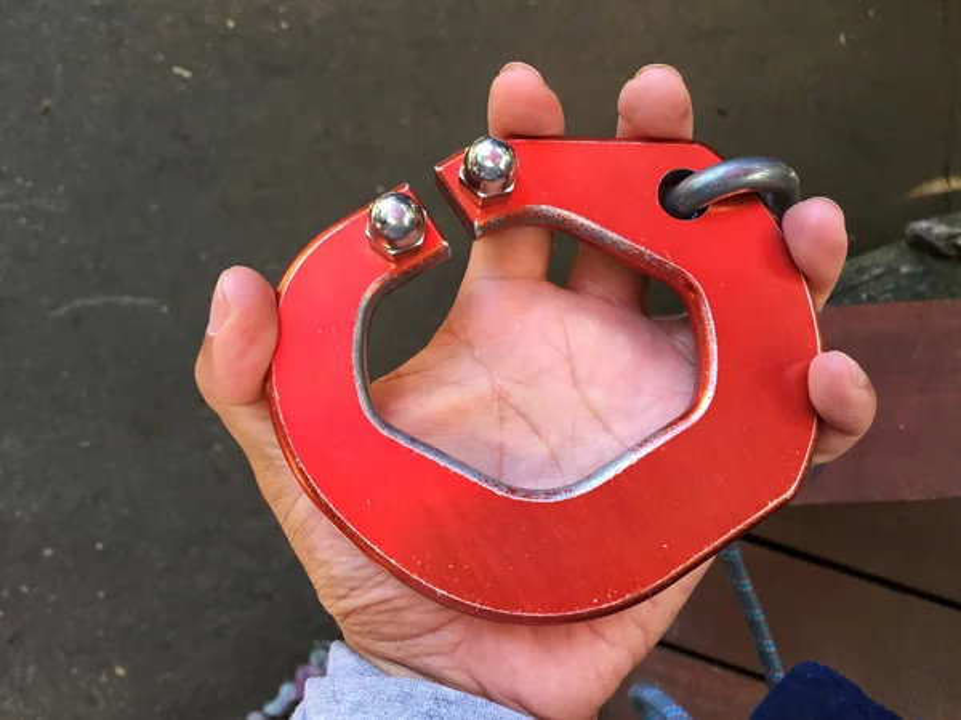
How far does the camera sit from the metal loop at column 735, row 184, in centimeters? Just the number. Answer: 32.6
